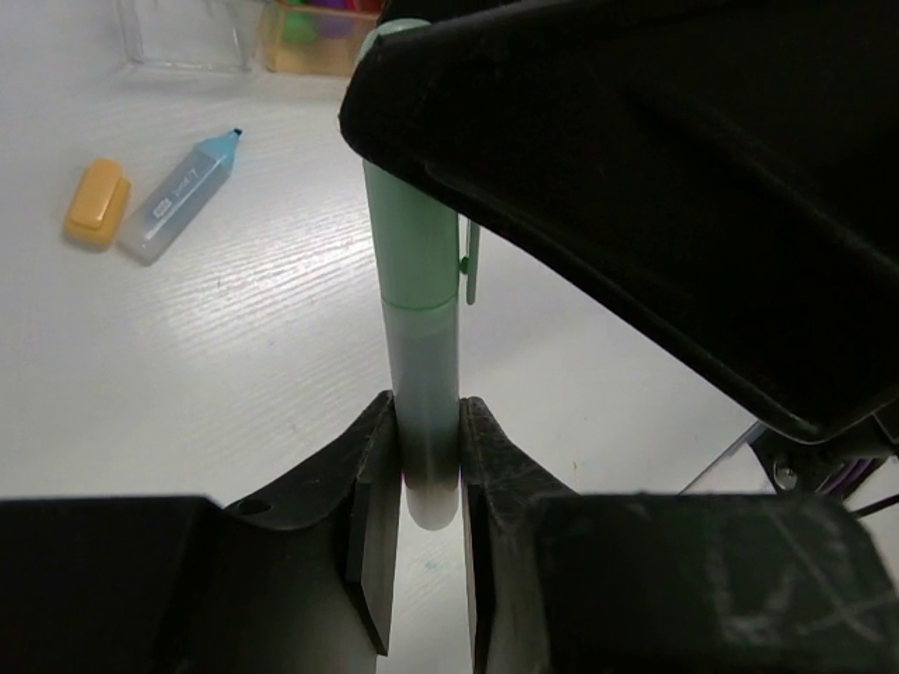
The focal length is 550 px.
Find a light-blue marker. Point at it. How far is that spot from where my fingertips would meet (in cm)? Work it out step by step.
Where the fingertips would meet: pixel (431, 404), depth ≈ 14.9 cm
Light-blue marker: pixel (160, 218), depth ≈ 30.9 cm
Ahead = object depth - fingertip depth = 30.9 - 14.9 = 16.0 cm
Right of the fingertips ≈ -16.0 cm
Down from the fingertips ≈ -8.8 cm
Distance = √(ahead² + right² + down²) = √(16.0² + (-16.0)² + (-8.8)²) = 24.3 cm
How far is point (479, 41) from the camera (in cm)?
6.1
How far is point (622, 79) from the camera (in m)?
0.06
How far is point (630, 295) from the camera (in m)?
0.07
